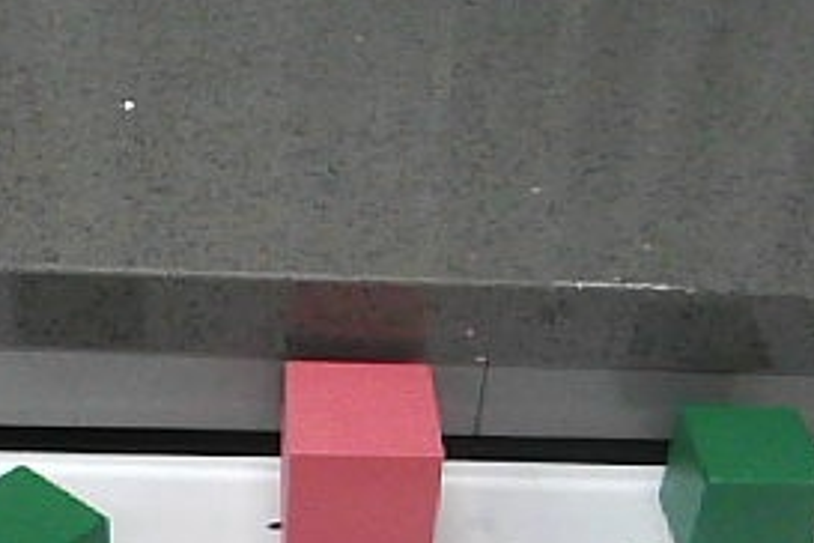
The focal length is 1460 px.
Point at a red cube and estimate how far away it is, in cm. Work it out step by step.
Location: (359, 422)
Edges: (284, 465), (439, 465)
Apparent size = 439 - 284 = 155 px
Physical size ≈ 5.8 cm
Depth = focal length * physical size / apparent size = 1460 * 5.8 / 155 = 54.6 cm
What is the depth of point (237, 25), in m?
0.794
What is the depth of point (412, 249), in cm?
60.6
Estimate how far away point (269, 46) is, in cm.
77.3
